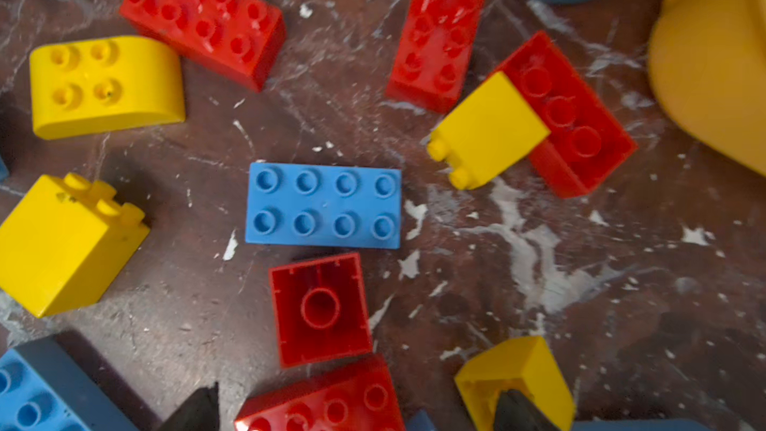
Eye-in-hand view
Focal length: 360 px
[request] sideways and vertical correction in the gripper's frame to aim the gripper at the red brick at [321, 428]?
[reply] 1.0 cm left; 5.4 cm down
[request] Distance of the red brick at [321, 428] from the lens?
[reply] 14.4 cm
